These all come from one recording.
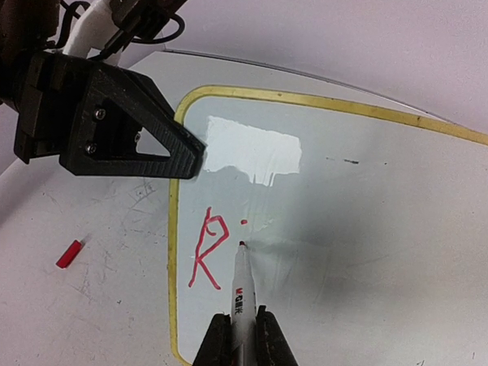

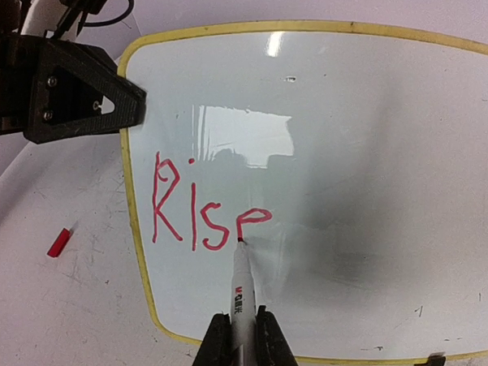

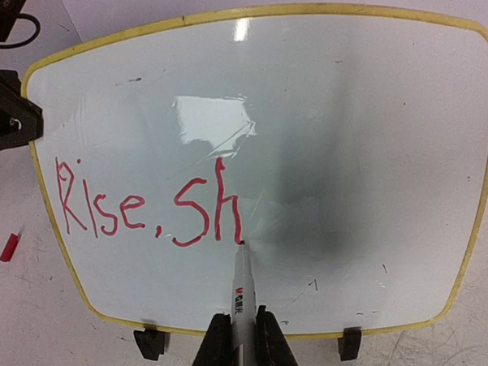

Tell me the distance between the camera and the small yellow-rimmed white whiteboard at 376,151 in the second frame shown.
Roughly 120 millimeters.
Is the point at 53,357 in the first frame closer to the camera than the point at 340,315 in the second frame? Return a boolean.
False
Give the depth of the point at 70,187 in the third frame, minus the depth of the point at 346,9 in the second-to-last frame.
-265 millimeters.
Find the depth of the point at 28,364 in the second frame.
Roughly 204 millimeters.
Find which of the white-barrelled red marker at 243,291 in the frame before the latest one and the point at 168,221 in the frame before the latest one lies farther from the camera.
The point at 168,221 in the frame before the latest one.
